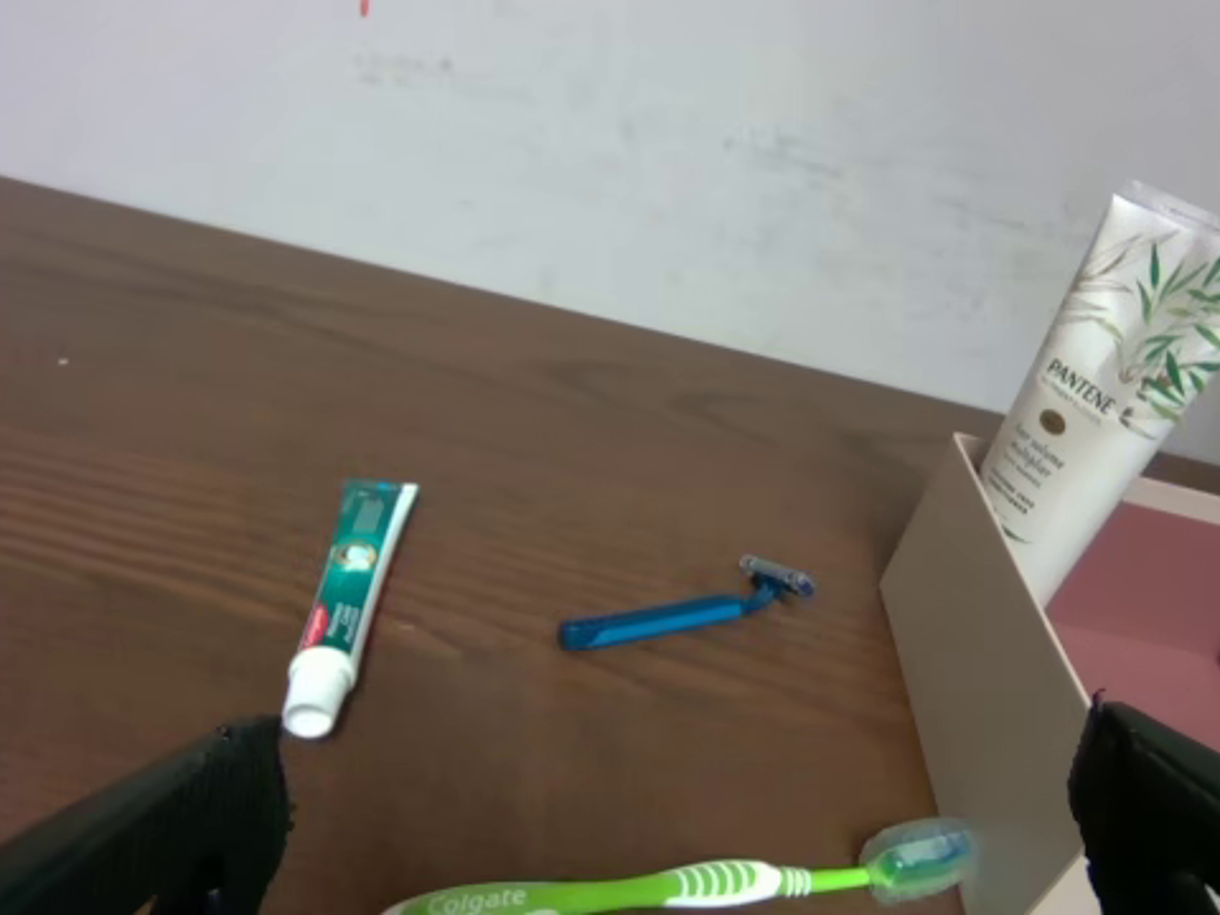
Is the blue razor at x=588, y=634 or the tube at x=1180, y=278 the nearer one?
Should be the tube.
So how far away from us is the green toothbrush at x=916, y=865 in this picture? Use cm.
26.8 cm.
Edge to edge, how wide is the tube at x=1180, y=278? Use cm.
I'd put it at 5.3 cm.
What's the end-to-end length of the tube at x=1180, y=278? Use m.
Around 0.127 m long.
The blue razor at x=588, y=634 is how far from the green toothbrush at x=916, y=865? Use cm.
Approximately 14.4 cm.
